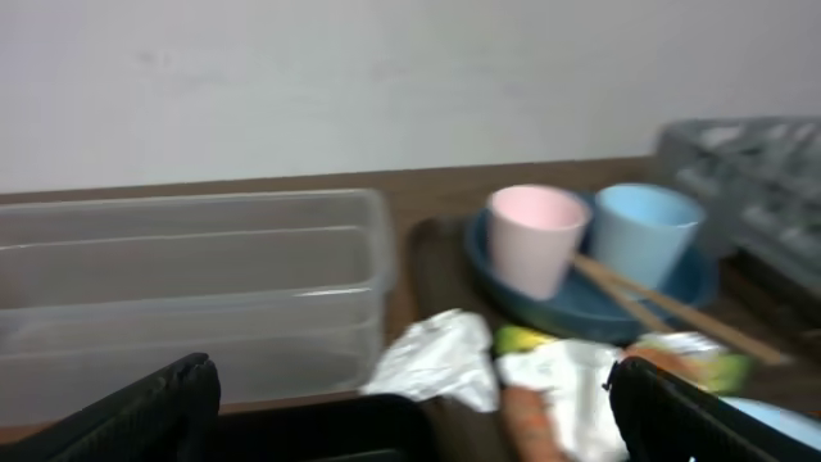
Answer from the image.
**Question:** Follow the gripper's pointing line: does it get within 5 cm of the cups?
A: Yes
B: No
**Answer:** B

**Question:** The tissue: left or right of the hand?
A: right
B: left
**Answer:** A

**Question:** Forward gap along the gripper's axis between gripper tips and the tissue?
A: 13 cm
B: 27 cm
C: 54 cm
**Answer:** A

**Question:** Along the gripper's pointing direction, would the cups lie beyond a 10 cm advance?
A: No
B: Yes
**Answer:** B

